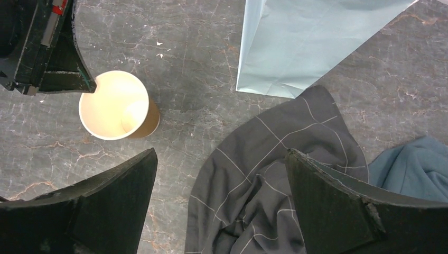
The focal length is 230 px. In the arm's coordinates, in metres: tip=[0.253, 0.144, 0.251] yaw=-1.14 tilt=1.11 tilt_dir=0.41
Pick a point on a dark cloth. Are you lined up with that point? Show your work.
Dark cloth: pixel (241, 211)
Where the gripper would land if it went straight down: (216, 168)
Gap right in the picture ≈ 0.040 m
Gap up in the picture ≈ -0.067 m
Picture right, in the arm's axes = (cos(yaw), sin(yaw)) = (cos(-1.14), sin(-1.14)) = (0.418, -0.909)
Picture up, in the arm's axes = (-sin(yaw), cos(yaw)) = (0.909, 0.418)
Move = gap right * picture right + gap up * picture up = 0.040 * (0.418, -0.909) + (-0.067) * (0.909, 0.418) = (-0.044, -0.064) m
New position = tip + move = (0.253, 0.144) + (-0.044, -0.064) = (0.209, 0.080) m
Distance to move = sqrt((-0.044)^2 + (-0.064)^2) = 0.078 m
Lined up (within 0.02 m)? 0.078 >= 0.02, so no
